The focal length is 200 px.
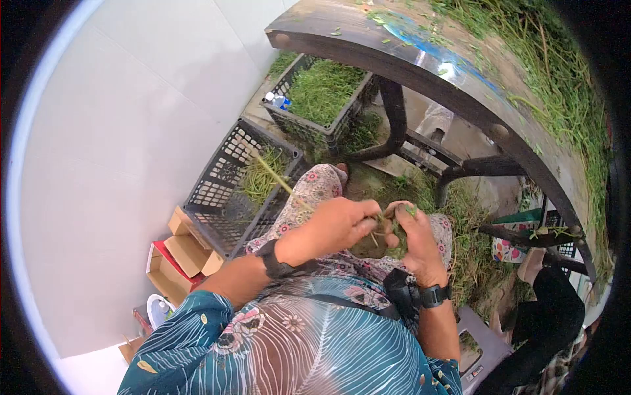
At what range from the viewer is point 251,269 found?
25.6 cm

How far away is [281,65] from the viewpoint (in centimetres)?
104.6

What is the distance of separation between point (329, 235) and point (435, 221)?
332 mm

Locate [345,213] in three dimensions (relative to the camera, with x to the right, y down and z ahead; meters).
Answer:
(0.038, 0.011, 0.246)

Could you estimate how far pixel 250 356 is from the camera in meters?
0.152

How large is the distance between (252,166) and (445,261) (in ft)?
3.046

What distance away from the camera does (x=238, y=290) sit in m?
0.252

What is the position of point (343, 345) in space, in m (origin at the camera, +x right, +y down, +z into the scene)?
(0.033, 0.165, 0.191)

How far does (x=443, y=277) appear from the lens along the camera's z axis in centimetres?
24.3

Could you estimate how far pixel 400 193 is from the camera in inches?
34.69

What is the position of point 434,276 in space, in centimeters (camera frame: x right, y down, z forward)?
(17.7, 10.8, 24.8)

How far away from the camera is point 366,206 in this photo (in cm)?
25.7

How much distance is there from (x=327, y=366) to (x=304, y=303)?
101 mm

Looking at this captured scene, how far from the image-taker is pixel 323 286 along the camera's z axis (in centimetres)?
29.7

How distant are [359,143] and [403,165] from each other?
0.237 meters

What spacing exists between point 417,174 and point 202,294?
0.951m

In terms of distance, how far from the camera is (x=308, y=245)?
248mm
